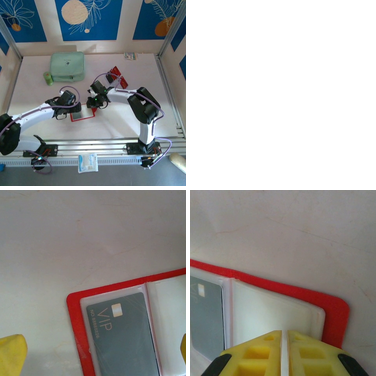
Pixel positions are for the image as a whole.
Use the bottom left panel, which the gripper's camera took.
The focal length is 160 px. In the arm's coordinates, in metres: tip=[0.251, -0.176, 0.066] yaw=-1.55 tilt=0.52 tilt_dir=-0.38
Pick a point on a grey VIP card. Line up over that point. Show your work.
Grey VIP card: pixel (121, 335)
Going straight down, the gripper lands at: (91, 324)
Offset right in the image ≈ 0.029 m
Offset up in the image ≈ -0.013 m
Image right, in the arm's axes = (cos(yaw), sin(yaw)) = (cos(-1.55), sin(-1.55)) = (0.021, -1.000)
Image up, in the arm's axes = (-sin(yaw), cos(yaw)) = (1.000, 0.021)
Move = offset right × image right + offset up × image up = 0.029 × (0.021, -1.000) + (-0.013) × (1.000, 0.021) = (-0.012, -0.029) m
Goal = tip + move = (0.251, -0.176) + (-0.012, -0.029) = (0.239, -0.205) m
Distance to move = √((-0.012)² + (-0.029)²) = 0.031 m
Lined up before the move (within 0.02 m)? 0.031 ≥ 0.02, so no
